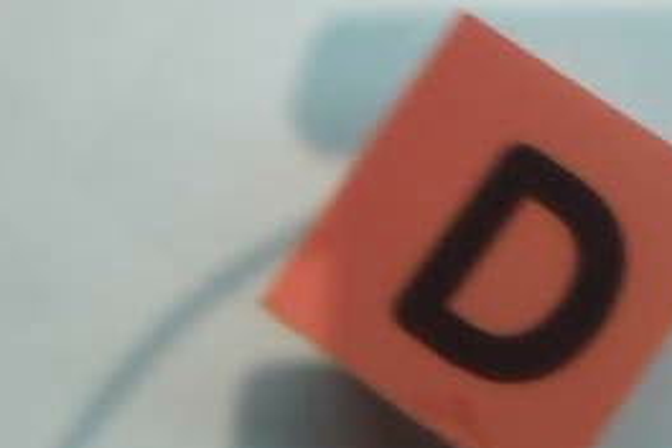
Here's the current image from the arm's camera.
1. I'm curious how wide the orange-red cube is. Answer in inches.
1.9 inches
